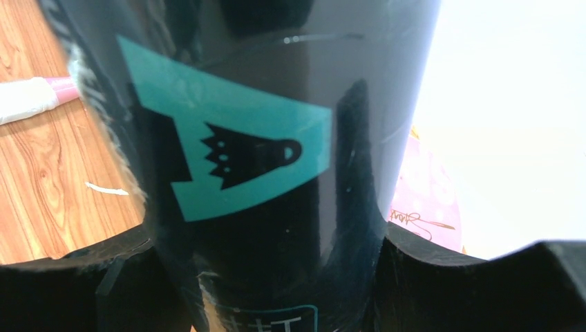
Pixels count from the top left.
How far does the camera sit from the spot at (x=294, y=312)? 2.8 inches.
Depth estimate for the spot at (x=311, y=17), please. 1.7 inches.
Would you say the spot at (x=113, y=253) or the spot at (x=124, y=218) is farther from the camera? The spot at (x=124, y=218).
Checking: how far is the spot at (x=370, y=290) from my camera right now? 3.5 inches.
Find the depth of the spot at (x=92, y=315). 2.4 inches.
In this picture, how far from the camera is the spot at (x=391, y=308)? 3.3 inches.
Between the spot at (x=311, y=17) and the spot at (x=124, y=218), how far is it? 10.3 inches.
